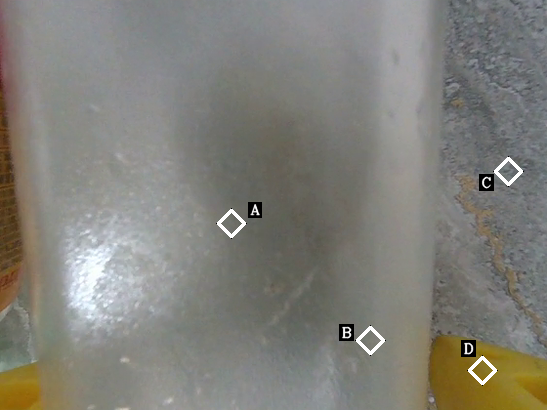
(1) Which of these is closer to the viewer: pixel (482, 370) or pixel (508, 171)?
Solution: Pixel (482, 370)
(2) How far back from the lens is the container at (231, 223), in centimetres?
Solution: 5.6cm
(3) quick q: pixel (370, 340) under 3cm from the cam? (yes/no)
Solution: No
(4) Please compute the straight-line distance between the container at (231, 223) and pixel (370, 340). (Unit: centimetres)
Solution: 2.8cm
